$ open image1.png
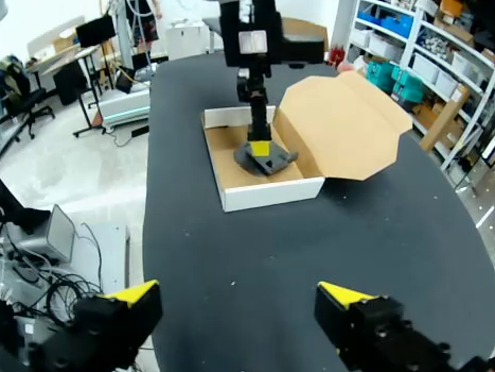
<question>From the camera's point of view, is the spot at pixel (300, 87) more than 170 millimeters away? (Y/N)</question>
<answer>Y</answer>
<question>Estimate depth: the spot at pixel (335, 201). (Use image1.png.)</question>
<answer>329 millimeters</answer>
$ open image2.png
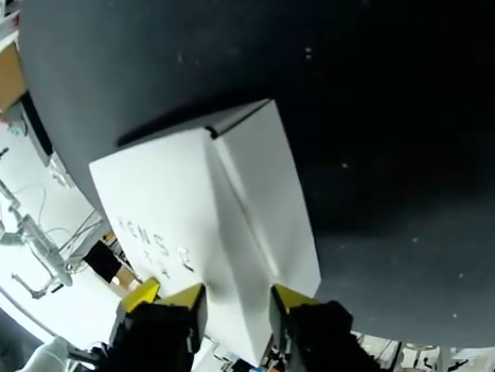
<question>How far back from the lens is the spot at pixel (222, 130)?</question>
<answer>75 millimeters</answer>
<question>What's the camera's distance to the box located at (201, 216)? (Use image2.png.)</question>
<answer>91 millimeters</answer>
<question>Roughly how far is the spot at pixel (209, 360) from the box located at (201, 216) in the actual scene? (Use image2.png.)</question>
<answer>6005 millimeters</answer>
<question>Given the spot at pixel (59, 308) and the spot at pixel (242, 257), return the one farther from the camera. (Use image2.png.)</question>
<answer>the spot at pixel (59, 308)</answer>
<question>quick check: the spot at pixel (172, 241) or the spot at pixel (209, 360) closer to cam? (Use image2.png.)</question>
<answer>the spot at pixel (172, 241)</answer>
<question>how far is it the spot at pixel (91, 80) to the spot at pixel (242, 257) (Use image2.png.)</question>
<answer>215 millimeters</answer>
